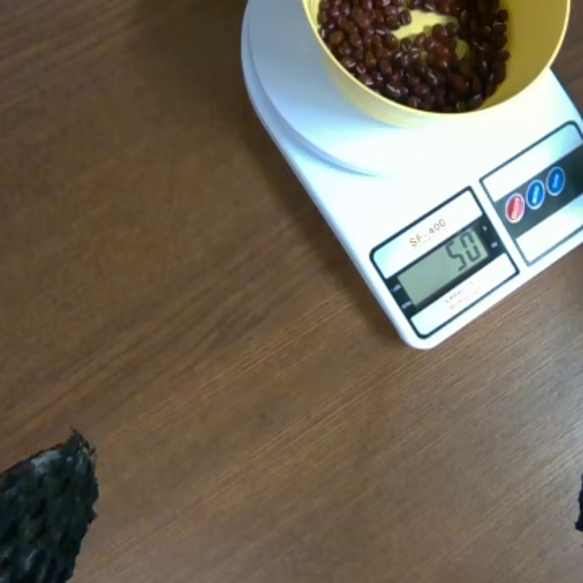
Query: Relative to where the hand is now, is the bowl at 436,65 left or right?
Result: Right.
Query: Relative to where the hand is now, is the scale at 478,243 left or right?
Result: Right.
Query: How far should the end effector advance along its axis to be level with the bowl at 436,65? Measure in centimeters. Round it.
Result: 21 centimeters.
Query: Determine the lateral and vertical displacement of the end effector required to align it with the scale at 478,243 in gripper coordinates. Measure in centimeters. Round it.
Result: Right 7 centimeters, down 3 centimeters.
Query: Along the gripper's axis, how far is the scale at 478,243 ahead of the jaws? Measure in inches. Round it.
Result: 8 inches.
